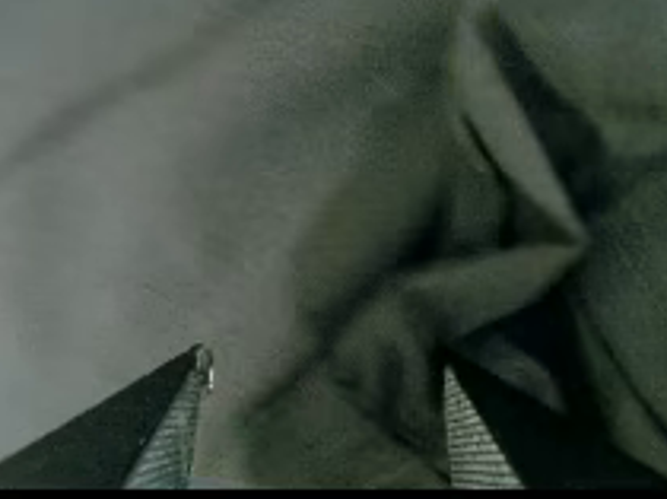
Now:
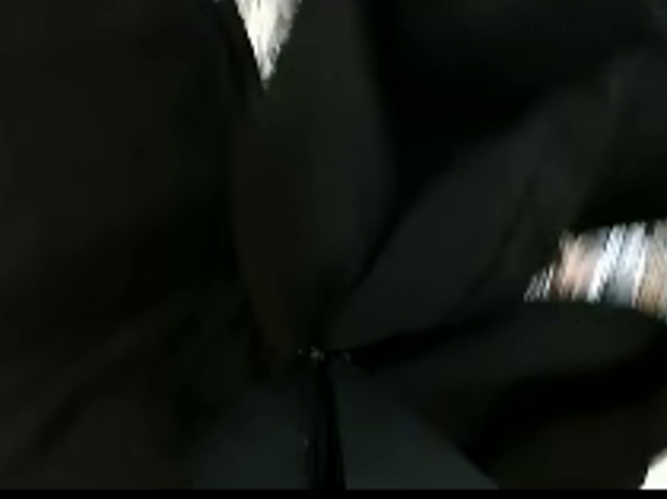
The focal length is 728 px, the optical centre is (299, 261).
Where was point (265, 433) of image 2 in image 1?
on the gripper
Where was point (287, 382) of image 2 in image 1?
on the gripper
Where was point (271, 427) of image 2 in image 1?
on the gripper
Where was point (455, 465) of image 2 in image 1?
on the gripper
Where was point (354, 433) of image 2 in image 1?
on the gripper
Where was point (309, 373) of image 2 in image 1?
on the gripper
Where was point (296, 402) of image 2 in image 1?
on the gripper
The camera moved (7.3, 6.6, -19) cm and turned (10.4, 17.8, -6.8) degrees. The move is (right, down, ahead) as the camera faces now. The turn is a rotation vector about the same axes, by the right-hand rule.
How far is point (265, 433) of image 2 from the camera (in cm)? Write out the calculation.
Same point in image 1: it moves with the camera, so can't triangulate
Depth by eye ≈ 12.3 cm
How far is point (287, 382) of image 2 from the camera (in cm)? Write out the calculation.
Same point in image 1: it moves with the camera, so can't triangulate
Depth by eye ≈ 14.5 cm
